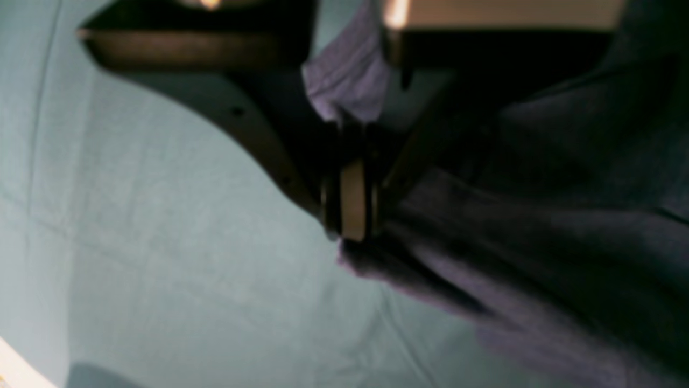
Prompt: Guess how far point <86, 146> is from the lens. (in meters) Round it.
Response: ~0.27 meters

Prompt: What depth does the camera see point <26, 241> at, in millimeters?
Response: ~307 millimeters

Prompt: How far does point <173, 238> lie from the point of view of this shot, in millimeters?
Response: ~274 millimeters

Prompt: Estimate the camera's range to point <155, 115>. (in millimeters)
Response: ~249 millimeters

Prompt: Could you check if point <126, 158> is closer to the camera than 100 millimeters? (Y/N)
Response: N

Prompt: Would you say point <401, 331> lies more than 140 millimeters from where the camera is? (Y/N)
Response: Y

